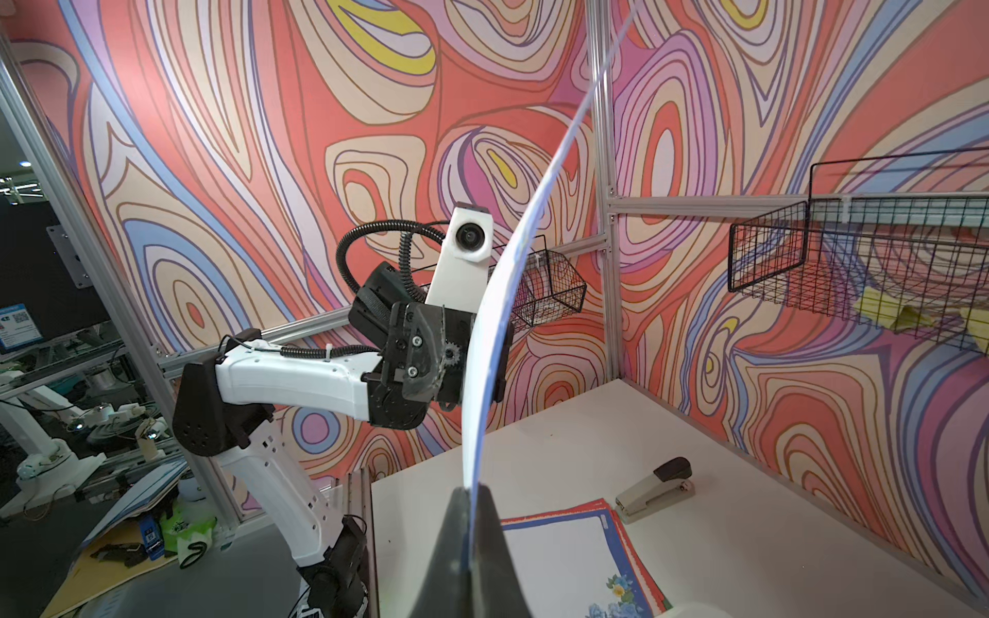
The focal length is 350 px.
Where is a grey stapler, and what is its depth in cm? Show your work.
Pixel: (664, 487)
Edge pixels: (616, 509), (692, 472)
Size in pixels = sqrt((692 - 616)**2 + (509 - 472)**2) = 85 px
Actual size ~ 15.2 cm
Depth = focal length * actual size / size in pixels = 350 * 15.2 / 85 = 62.6 cm
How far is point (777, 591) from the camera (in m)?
0.48
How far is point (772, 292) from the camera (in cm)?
57.8
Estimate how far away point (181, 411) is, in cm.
39.3
